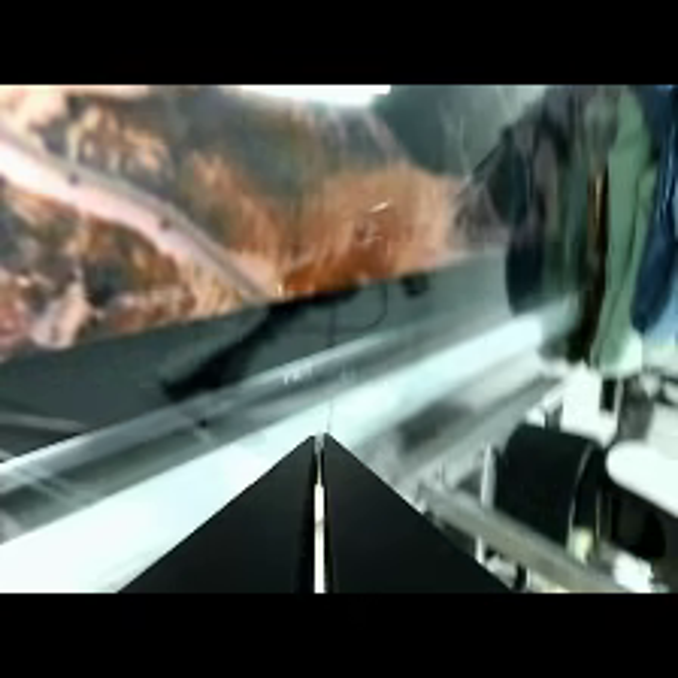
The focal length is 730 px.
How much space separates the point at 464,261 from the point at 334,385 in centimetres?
20.1

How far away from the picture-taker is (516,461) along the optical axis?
2.176 feet

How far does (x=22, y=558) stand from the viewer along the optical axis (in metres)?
0.290

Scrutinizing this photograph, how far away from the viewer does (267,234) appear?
392mm

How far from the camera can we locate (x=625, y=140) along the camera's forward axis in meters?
0.819

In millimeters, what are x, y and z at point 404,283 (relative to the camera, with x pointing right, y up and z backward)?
(64, 49, -530)

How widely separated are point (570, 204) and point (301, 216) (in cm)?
47.4

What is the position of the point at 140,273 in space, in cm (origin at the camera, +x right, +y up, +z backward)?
(-7.9, 3.5, -32.7)

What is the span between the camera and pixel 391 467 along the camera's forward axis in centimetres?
53.9

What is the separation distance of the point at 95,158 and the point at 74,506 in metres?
0.147

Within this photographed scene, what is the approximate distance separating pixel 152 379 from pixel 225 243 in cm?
7.7

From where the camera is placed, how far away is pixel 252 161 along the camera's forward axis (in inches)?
14.53

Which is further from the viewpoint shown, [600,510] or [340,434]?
[600,510]

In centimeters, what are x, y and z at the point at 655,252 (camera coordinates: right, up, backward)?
(37.7, 10.9, -80.9)

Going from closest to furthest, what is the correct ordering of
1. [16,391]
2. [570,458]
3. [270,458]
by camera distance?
[16,391] < [270,458] < [570,458]

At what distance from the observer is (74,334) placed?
1.005ft

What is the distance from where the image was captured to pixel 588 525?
0.657 m

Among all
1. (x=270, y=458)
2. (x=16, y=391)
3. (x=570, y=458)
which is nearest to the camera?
(x=16, y=391)

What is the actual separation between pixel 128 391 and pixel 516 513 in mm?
441

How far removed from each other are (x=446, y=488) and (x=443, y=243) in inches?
7.40

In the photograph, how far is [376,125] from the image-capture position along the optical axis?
1.495ft

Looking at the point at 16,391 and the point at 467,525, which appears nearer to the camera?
the point at 16,391

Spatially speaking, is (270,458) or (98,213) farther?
(270,458)
